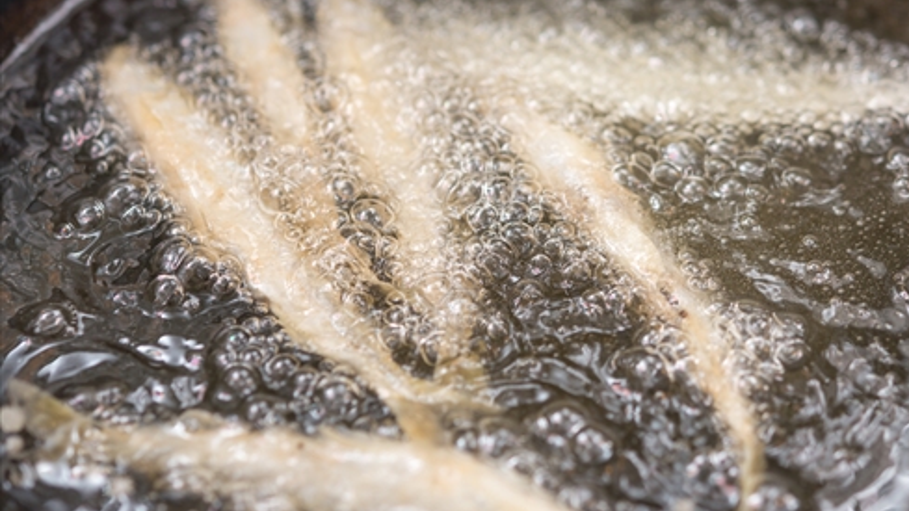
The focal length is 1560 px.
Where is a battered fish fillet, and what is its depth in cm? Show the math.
Pixel: (645, 270)
Edge pixels: (519, 103), (761, 478)
Span in the image = √((761 − 519)² + (478 − 103)²) = 446 px
True span ≈ 9.5 cm
Distance from the camera = focal length × true span / span in the image = 1560 × 9.5 / 446 = 33.2 cm
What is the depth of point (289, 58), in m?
0.374
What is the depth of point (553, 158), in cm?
34.7
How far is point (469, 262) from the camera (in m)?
0.329
